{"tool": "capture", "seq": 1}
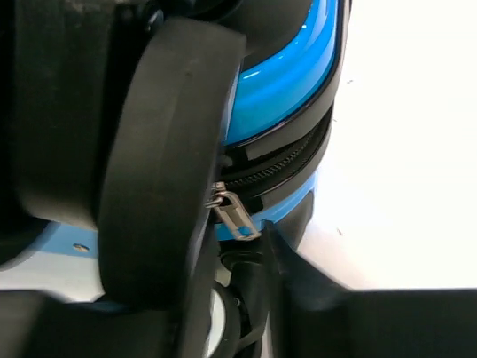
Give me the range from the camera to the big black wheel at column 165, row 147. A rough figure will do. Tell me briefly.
Maybe 0.06 m.
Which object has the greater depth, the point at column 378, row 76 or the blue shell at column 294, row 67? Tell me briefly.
Looks like the point at column 378, row 76.
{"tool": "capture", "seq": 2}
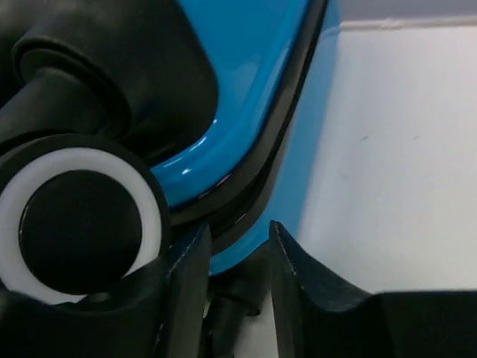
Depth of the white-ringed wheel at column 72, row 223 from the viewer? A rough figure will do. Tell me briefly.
Around 0.10 m.
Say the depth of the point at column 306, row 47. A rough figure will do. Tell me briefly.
0.19 m or so.
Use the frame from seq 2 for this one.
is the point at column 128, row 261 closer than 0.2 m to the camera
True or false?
true
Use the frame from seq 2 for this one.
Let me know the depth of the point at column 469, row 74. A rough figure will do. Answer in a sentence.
I'd estimate 0.34 m.
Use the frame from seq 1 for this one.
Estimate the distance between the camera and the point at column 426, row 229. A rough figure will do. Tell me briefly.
Close to 0.22 m.
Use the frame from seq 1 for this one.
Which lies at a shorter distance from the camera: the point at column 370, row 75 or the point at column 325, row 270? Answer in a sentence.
That would be the point at column 325, row 270.
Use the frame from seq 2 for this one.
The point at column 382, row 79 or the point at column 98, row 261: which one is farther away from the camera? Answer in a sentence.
The point at column 382, row 79 sits farther back.
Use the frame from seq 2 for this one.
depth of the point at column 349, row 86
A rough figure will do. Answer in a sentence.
I'd estimate 0.39 m.
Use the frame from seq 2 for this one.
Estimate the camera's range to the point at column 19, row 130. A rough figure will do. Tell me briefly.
Somewhere near 0.11 m.
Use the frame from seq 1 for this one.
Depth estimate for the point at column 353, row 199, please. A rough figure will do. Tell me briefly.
0.25 m from the camera.
